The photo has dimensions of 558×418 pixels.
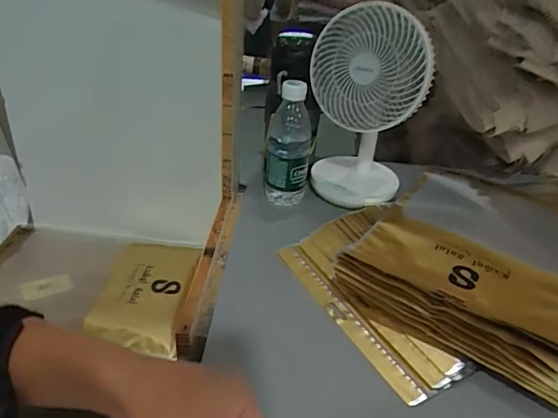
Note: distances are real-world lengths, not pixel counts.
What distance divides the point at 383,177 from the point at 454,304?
294 mm

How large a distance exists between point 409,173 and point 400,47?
0.235 metres

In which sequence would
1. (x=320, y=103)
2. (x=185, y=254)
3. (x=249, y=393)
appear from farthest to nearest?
(x=185, y=254) → (x=320, y=103) → (x=249, y=393)

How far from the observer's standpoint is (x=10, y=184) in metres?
1.492

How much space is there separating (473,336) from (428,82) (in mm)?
309

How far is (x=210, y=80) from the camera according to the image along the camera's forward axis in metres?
0.733

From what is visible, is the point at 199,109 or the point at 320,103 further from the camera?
the point at 199,109

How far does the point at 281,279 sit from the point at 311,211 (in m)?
0.106

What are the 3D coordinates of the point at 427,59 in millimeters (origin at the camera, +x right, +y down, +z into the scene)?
(183, -185, 570)

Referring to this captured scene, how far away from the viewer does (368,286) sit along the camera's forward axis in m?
0.499

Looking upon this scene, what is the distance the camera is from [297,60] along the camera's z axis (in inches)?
25.13

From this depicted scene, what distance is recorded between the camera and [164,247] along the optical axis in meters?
0.791

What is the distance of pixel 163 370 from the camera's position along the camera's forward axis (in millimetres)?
318

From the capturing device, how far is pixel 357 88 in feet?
2.067

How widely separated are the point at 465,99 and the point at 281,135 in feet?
1.146

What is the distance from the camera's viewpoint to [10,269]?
2.289ft

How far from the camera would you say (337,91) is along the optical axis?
655 millimetres

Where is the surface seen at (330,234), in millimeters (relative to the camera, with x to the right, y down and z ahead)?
(67, 33, 601)

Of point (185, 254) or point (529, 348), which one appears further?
point (185, 254)

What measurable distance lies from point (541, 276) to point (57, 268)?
67.4 cm

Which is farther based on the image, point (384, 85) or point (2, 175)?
point (2, 175)

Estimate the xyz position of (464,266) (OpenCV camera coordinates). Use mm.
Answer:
(220, 68, 547)

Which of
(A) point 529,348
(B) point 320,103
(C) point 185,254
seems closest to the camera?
(A) point 529,348
